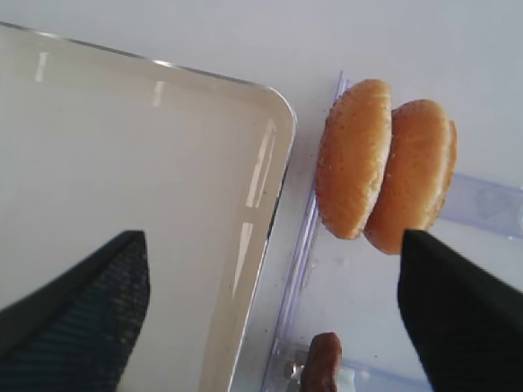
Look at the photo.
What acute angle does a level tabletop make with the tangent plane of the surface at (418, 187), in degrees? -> 14
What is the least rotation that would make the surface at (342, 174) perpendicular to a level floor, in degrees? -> 44
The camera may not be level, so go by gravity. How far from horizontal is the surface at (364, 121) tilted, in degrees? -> 35
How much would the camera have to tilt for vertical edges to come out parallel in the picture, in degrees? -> 83
